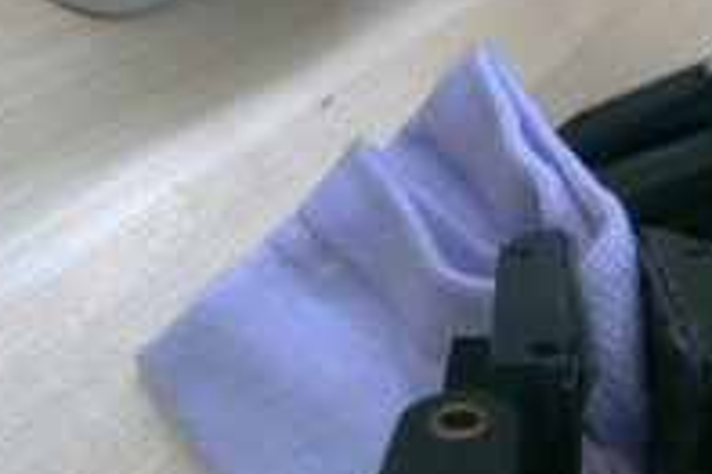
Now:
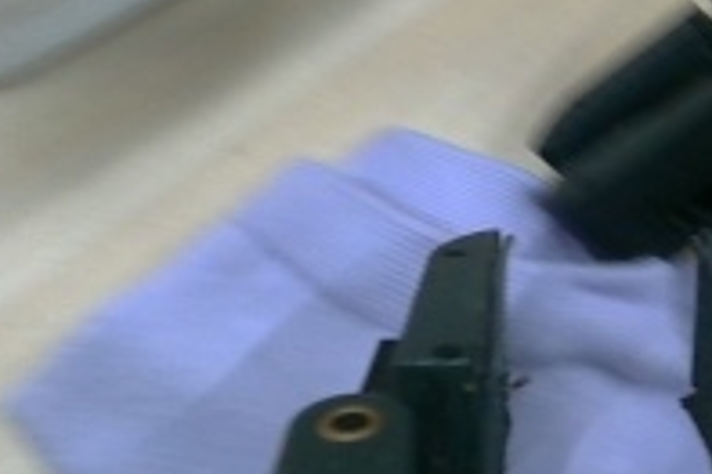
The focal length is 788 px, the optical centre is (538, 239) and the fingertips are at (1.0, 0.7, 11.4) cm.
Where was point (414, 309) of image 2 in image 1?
[496, 307]
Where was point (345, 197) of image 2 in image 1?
[396, 184]
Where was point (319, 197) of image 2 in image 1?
[377, 182]
